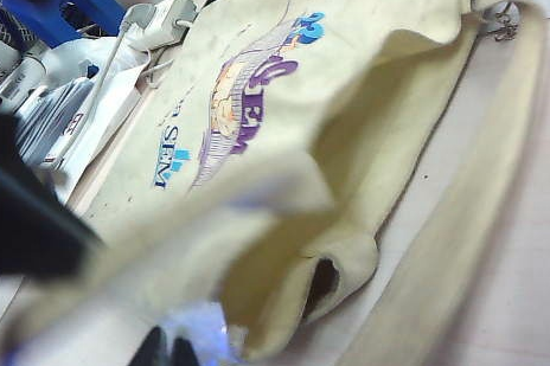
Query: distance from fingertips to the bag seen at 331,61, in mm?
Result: approx 270 millimeters
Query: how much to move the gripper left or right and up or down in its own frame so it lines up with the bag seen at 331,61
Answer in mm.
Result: 76 millimeters right and 63 millimeters down
